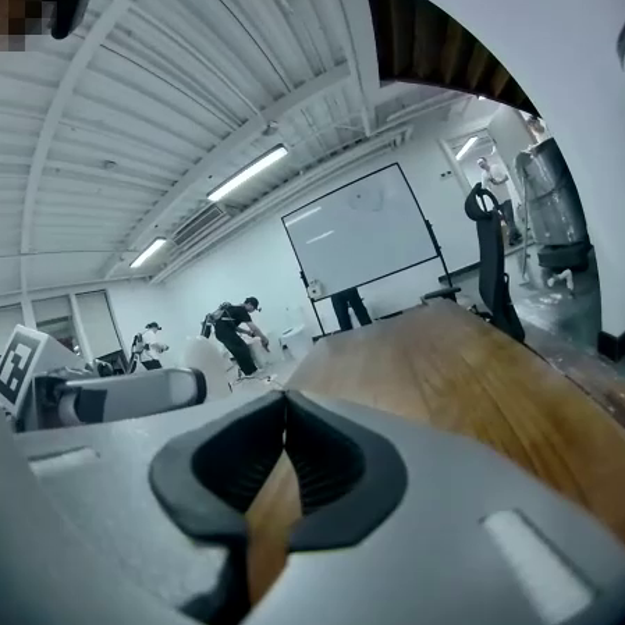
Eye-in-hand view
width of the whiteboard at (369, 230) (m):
1.18
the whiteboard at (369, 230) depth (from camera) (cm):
174
